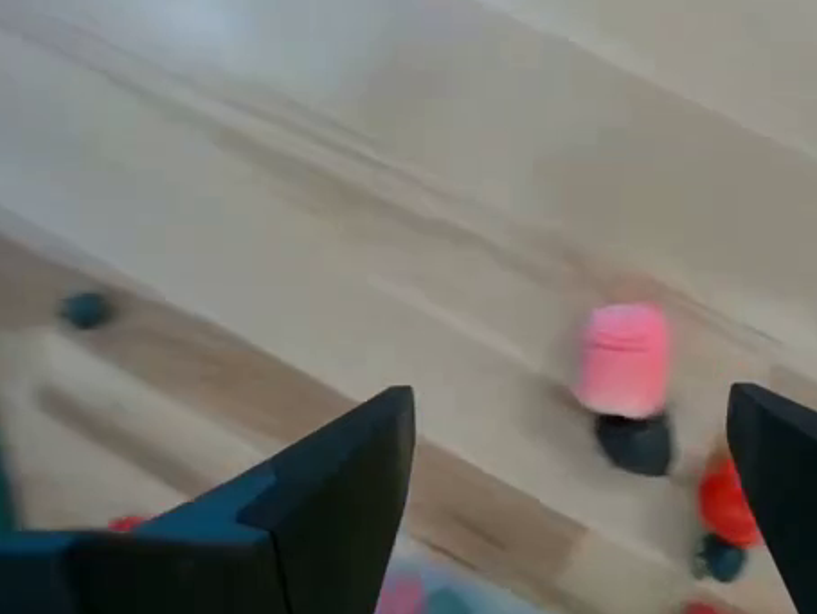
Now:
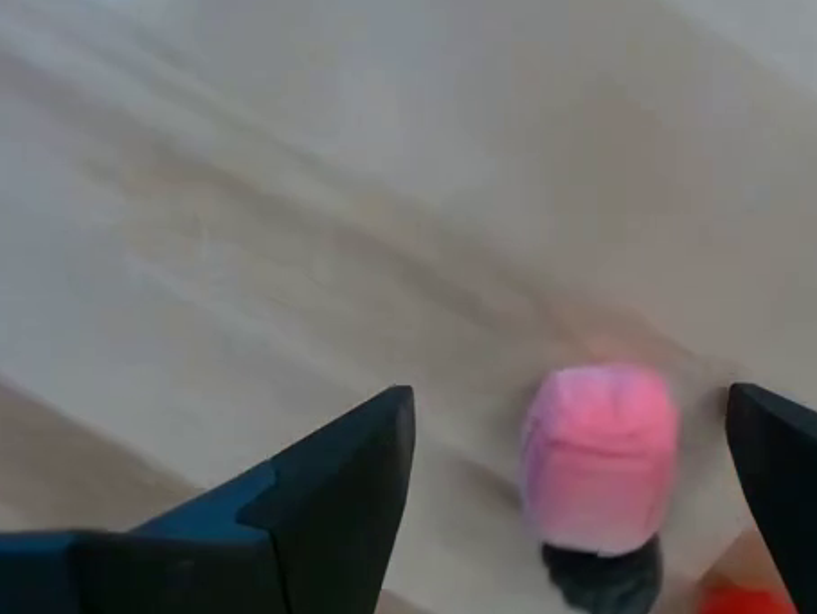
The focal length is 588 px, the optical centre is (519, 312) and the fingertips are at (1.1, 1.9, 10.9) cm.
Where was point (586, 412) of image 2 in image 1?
[610, 327]
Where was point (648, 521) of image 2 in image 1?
[655, 393]
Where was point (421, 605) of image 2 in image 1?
[508, 481]
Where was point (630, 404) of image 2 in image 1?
[639, 323]
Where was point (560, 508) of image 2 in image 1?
[596, 387]
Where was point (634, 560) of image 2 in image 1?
[651, 428]
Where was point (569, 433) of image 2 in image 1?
[599, 339]
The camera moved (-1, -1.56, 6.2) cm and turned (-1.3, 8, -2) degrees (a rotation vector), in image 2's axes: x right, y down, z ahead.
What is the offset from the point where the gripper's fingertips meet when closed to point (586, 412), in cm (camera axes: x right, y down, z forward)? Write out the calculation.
Match in image 1: (610, 327)
Lens distortion: small
Corrected for the turn = (610, 327) rotated by (1.3, -8, 2) degrees = (527, 315)
Disparity in y = 315 - 412 = -97 px
Pixels from centre = 315 - 312 = 3 px
Depth = (focal length * move down - pixels from centre * move ahead) / disparity = (588 * (-1.56) - 3 * 6.2) / (-97) = (-917.28 - 18.6) / (-97) = -935.88 / (-97) = 9.6 cm
Right of the camera = (x - centre x) * depth / focal length = (586 - 519) * 9.6 / 588 = 1.1 cm
Down from the camera = (y - centre y) * depth / focal length = (412 - 312) * 9.6 / 588 = 1.6 cm
Offset = (right, down, depth) - fingertips = (1.1, 1.6, 9.6) - (1.1, 1.9, 10.9) = (0.0, -0.3, -1.3) cm
Would closing now pinch that exact spot? yes
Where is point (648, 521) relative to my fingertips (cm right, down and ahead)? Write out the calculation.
Match in image 1: (655, 393)
Lens distortion: small
Corrected for the turn = (655, 393) rotated by (1.3, -8, 2) degrees = (568, 381)
Disparity in y = 381 - 521 = -140 px
Pixels from centre = 381 - 312 = 69 px
Depth = (focal length * move down - pixels from centre * move ahead) / disparity = (588 * (-1.56) - 69 * 6.2) / (-140) = (-917.28 - 427.8) / (-140) = -1345.08 / (-140) = 9.6 cm
Right of the camera = (x - centre x) * depth / focal length = (648 - 519) * 9.6 / 588 = 2.1 cm
Down from the camera = (y - centre y) * depth / focal length = (521 - 312) * 9.6 / 588 = 3.4 cm
Offset = (right, down, depth) - fingertips = (2.1, 3.4, 9.6) - (1.1, 1.9, 10.9) = (1.0, 1.5, -1.3) cm
Would closing now pinch that exact spot? yes
